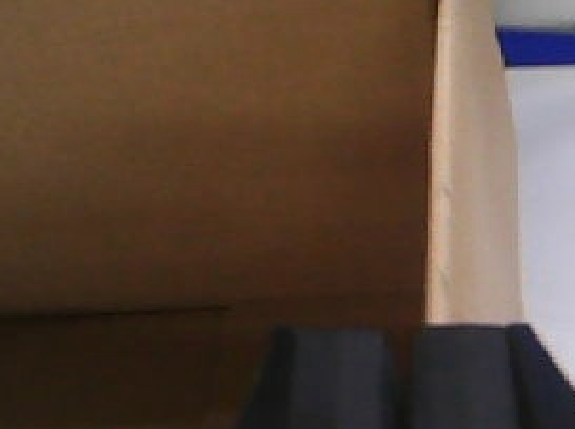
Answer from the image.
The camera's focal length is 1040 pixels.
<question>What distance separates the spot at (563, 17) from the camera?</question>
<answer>70.0 centimetres</answer>
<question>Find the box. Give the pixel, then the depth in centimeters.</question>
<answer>(74, 110), 47.4 centimetres</answer>
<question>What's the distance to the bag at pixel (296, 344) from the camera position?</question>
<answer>not visible</answer>
